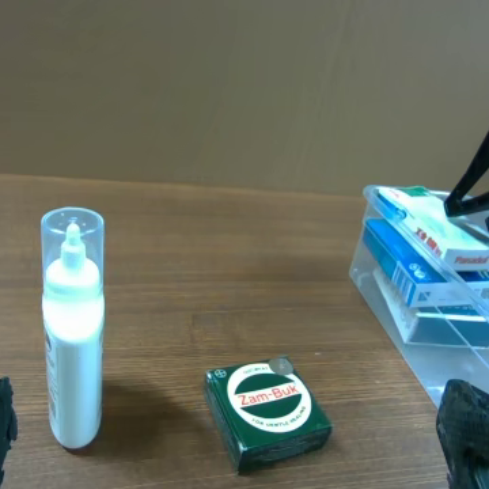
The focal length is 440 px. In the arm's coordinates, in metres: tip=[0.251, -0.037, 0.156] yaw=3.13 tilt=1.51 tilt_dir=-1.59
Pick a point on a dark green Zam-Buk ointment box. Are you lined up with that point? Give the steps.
Dark green Zam-Buk ointment box: at (269, 414)
Spot straight below the gripper: below the image
Gap right in the image ~ 0.048 m
Gap up in the image ~ 0.120 m
Image right, in the arm's axes = (cos(yaw), sin(yaw)) = (cos(3.13), sin(3.13)) = (-1.000, 0.012)
Image up, in the arm's axes = (-sin(yaw), cos(yaw)) = (-0.012, -1.000)
Move = gap right * image right + gap up * image up = 0.048 * (-1.000, 0.012) + 0.120 * (-0.012, -1.000) = (-0.049, -0.119) m
New position = tip + move = (0.251, -0.037) + (-0.049, -0.119) = (0.202, -0.156) m
Length of the move = sqrt((-0.049)**2 + (-0.119)**2) = 0.129 m
Lined up (within 0.02 m)? 0.129 >= 0.02, so no
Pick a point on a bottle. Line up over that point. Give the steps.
Bottle: at (72, 224)
Spot straight below the gripper: below the image
Gap right in the image ~ -0.069 m
Gap up in the image ~ 0.116 m
Image right, in the arm's axes = (cos(yaw), sin(yaw)) = (cos(3.13), sin(3.13)) = (-1.000, 0.012)
Image up, in the arm's axes = (-sin(yaw), cos(yaw)) = (-0.012, -1.000)
Move = gap right * image right + gap up * image up = -0.069 * (-1.000, 0.012) + 0.116 * (-0.012, -1.000) = (0.068, -0.117) m
New position = tip + move = (0.251, -0.037) + (0.068, -0.117) = (0.319, -0.154) m
Length of the move = sqrt(0.068**2 + (-0.117)**2) = 0.135 m
Lined up already (within 0.02 m)? 0.135 >= 0.02, so no
